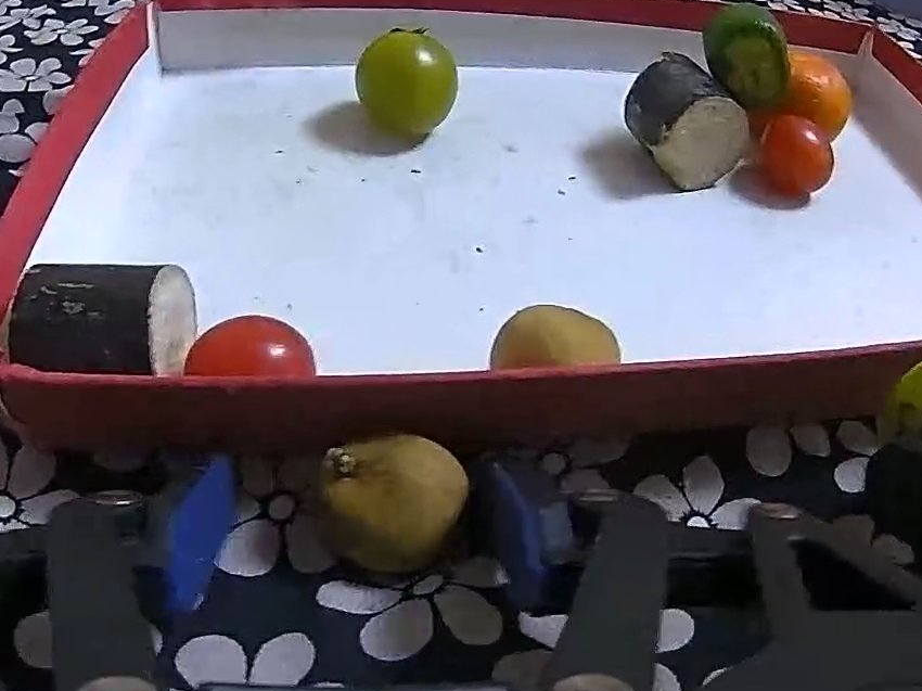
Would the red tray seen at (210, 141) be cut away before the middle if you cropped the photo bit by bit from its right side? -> No
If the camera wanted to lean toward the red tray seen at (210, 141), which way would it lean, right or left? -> Left
